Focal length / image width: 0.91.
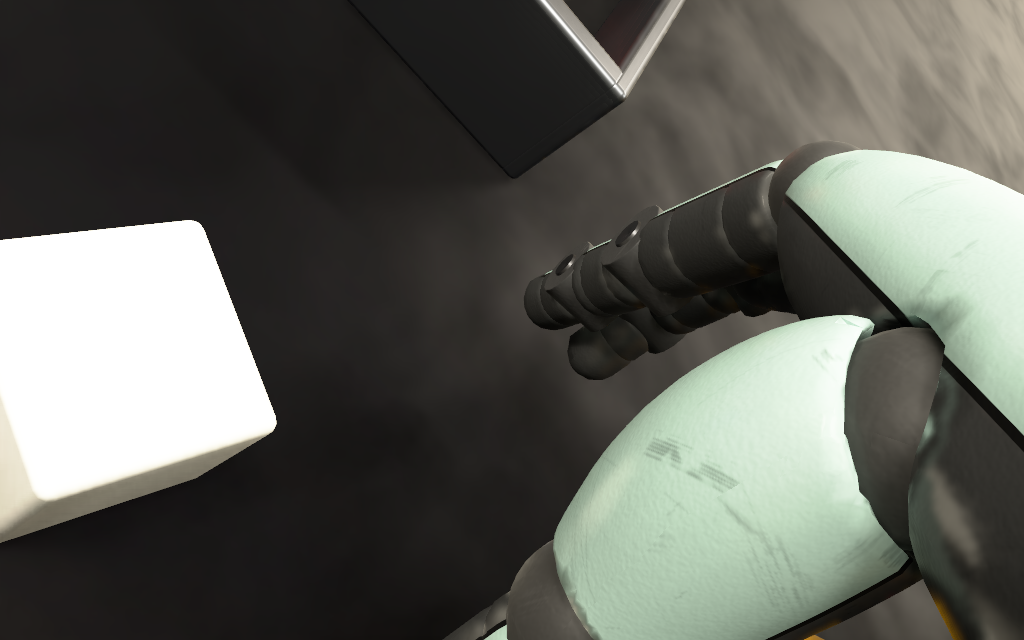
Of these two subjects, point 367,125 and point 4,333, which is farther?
point 367,125

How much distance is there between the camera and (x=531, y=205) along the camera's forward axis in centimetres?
23.7

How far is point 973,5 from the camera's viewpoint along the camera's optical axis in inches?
25.38

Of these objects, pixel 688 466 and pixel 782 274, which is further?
pixel 782 274

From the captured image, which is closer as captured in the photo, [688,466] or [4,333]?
[688,466]

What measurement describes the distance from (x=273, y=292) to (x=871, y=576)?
12.7 cm

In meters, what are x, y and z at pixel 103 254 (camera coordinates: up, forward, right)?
(0.009, 0.126, -0.055)

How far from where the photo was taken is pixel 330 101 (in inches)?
8.05

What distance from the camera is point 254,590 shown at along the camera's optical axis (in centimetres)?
15.2

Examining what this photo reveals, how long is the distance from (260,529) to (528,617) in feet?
0.253

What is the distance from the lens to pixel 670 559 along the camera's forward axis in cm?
8.1

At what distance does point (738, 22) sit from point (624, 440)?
1.037 feet

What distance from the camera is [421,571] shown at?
0.174 m

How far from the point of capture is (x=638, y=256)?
5.80 inches

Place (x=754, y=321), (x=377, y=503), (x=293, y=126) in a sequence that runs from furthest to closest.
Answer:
1. (x=754, y=321)
2. (x=293, y=126)
3. (x=377, y=503)

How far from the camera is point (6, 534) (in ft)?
0.407

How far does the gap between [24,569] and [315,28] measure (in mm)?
130

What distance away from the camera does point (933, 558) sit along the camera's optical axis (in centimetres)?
6.7

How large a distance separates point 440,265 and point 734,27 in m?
0.211

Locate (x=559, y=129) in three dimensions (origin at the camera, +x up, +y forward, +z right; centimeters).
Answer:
(4.5, 22.0, 1.1)

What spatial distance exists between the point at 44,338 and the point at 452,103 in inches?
5.12

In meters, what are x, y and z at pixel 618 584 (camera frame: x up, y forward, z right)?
(-0.024, 0.085, 0.010)

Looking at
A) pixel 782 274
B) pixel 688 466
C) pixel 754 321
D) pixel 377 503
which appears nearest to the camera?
pixel 688 466
